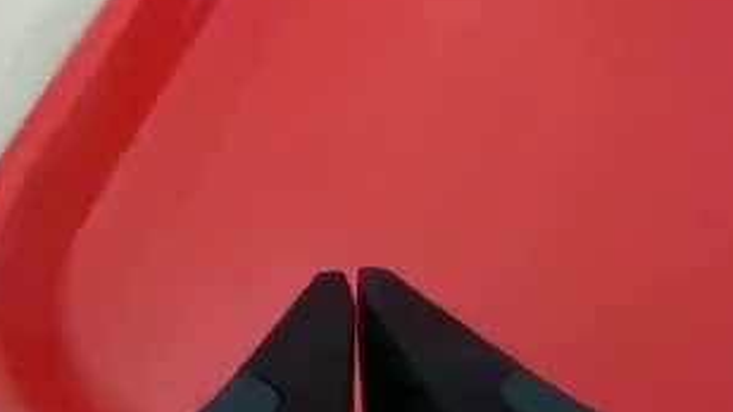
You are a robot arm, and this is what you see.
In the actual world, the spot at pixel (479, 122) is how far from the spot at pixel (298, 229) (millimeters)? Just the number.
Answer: 58
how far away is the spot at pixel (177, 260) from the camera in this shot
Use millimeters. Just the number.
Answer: 206
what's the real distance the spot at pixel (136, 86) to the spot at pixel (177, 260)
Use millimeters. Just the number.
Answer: 54
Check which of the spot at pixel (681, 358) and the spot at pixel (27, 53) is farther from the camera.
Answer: spot at pixel (27, 53)
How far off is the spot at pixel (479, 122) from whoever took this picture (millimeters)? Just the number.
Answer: 217
